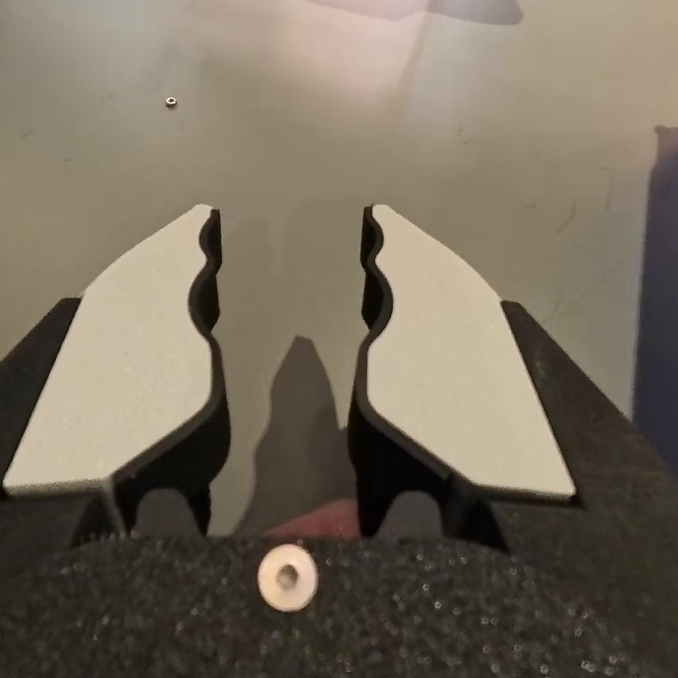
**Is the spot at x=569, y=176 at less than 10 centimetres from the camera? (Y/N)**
N

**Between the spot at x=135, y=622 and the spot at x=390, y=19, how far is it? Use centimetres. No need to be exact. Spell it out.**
Thirty-three centimetres

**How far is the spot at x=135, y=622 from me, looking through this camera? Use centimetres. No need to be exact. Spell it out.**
Five centimetres

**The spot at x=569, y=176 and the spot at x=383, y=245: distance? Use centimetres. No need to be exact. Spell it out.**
Seventeen centimetres

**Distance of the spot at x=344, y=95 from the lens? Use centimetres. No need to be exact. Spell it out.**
Twenty-five centimetres

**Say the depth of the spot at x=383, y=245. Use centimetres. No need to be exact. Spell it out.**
Eleven centimetres

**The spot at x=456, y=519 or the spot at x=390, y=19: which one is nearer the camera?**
The spot at x=456, y=519

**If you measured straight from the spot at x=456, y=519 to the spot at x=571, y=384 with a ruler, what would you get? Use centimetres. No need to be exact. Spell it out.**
Three centimetres

